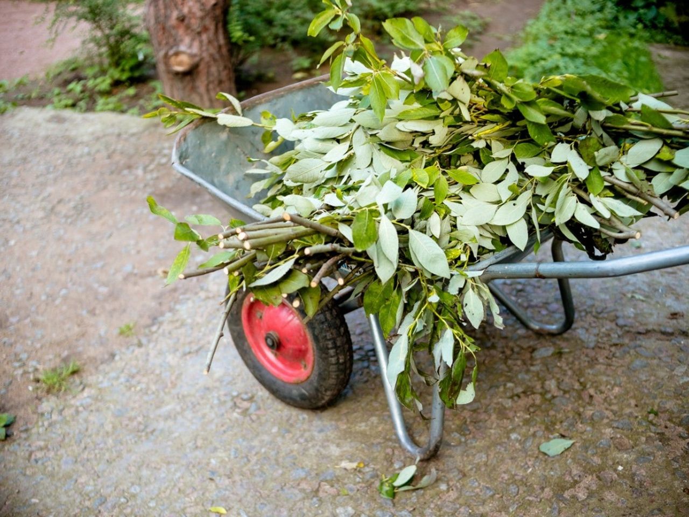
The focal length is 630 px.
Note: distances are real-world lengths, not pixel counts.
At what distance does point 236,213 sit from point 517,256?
86 cm

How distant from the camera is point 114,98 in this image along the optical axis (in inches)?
196

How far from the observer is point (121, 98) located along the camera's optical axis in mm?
4973

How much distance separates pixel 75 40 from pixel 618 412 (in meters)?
6.07

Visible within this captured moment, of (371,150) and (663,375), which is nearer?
(371,150)

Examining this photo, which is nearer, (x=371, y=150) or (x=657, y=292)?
(x=371, y=150)

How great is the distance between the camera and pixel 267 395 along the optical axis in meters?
2.43

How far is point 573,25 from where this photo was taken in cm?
494

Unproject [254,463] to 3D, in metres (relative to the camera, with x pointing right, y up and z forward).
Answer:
(-0.31, -0.70, 2.15)

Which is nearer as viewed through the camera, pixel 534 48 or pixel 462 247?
pixel 462 247

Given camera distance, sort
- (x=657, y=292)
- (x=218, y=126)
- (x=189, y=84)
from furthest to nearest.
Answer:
(x=189, y=84), (x=657, y=292), (x=218, y=126)

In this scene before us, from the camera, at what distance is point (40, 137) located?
4.58m

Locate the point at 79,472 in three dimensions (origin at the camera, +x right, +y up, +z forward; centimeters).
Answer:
(-92, -74, 219)

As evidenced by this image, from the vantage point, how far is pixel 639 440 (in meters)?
1.99

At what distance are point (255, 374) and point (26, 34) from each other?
589cm

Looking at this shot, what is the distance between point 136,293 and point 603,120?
2269 millimetres

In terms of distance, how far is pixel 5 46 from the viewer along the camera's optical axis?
6277 millimetres

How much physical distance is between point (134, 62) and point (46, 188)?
1.62m

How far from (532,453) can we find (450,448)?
262mm

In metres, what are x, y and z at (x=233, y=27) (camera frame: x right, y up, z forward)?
(-0.79, 1.66, 4.50)

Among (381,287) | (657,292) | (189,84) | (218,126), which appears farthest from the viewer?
(189,84)

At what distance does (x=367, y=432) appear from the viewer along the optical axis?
2.20 meters

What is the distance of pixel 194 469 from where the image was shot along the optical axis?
214 cm
